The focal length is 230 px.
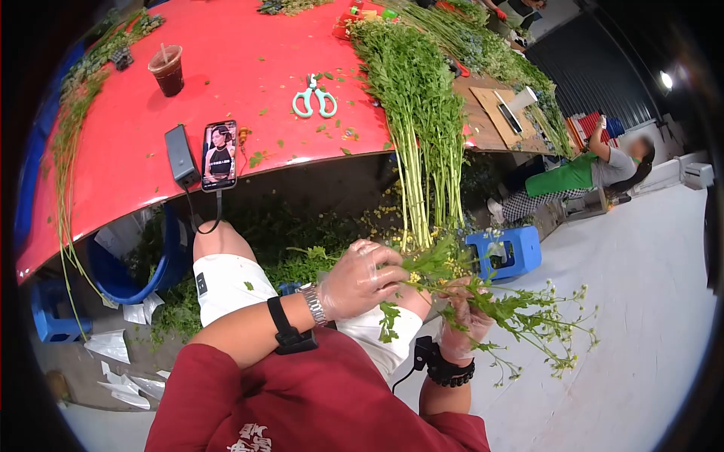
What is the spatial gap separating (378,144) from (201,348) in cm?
53.7

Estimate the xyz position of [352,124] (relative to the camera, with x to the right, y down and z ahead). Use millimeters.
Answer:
(-42, -271, 515)

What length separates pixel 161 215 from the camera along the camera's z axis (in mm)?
561

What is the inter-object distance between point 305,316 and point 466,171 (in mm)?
1869

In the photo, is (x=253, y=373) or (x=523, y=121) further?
(x=523, y=121)

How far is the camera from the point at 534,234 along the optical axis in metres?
1.308

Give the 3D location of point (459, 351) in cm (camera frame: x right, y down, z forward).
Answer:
(13.4, 17.1, 29.6)

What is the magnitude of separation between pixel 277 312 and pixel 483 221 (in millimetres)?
1818

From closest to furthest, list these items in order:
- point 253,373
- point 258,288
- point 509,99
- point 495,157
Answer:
point 253,373
point 258,288
point 509,99
point 495,157

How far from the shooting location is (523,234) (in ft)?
4.083

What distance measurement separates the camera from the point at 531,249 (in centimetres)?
127.7

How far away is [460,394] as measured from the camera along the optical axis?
12.93 inches

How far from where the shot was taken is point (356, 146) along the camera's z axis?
19.74 inches

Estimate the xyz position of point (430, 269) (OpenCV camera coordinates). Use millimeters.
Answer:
(87, 47, 325)

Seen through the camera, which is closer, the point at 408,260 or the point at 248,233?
the point at 408,260

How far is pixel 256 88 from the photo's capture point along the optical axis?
430mm

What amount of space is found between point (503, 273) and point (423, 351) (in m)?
1.310

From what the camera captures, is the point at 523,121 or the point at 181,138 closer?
the point at 181,138

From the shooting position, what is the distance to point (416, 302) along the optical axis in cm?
73.3

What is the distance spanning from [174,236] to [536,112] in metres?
2.073

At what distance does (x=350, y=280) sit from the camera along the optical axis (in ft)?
1.013

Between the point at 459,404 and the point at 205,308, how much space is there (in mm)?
563

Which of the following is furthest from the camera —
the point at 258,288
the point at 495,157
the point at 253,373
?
the point at 495,157
